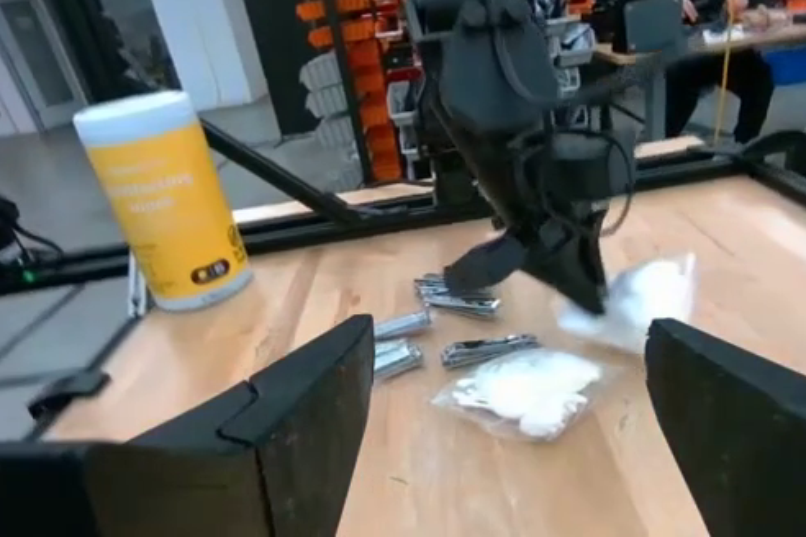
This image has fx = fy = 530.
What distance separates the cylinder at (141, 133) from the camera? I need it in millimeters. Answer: 487 mm
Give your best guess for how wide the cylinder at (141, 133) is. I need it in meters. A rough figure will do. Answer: 0.10 m
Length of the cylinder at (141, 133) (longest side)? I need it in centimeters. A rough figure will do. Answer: 22 cm
